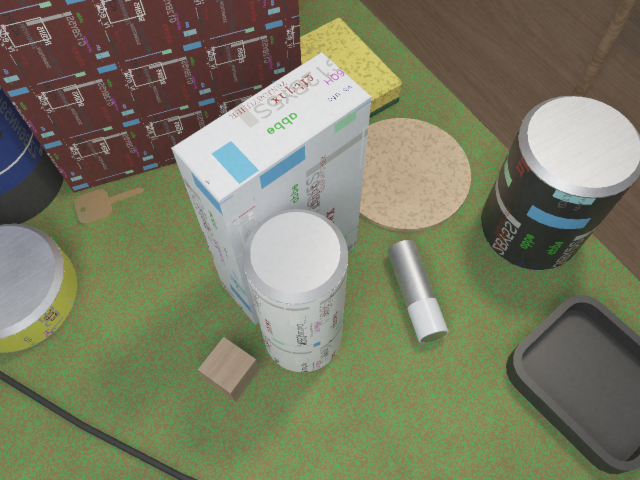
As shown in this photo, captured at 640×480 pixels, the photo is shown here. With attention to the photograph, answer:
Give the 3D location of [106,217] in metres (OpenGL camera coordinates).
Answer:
(-0.162, 0.017, -0.471)

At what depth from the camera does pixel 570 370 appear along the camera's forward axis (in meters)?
0.415

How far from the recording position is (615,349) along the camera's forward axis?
422mm

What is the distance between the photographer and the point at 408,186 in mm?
480

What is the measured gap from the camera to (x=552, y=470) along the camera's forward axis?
39.0 centimetres

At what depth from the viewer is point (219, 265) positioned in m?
0.400

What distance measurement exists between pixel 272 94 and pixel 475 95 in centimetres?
133.7

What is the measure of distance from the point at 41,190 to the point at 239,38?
19.0cm

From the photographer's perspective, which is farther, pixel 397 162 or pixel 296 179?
pixel 397 162

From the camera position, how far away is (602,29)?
1648mm

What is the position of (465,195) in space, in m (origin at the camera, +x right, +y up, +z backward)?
(0.111, 0.034, -0.476)

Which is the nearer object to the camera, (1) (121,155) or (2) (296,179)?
(2) (296,179)

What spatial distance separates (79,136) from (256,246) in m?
0.196

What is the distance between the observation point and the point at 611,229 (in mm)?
1377

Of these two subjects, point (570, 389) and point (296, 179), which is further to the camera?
point (570, 389)

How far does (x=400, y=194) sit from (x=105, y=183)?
229mm

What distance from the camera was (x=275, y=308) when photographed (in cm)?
31.3
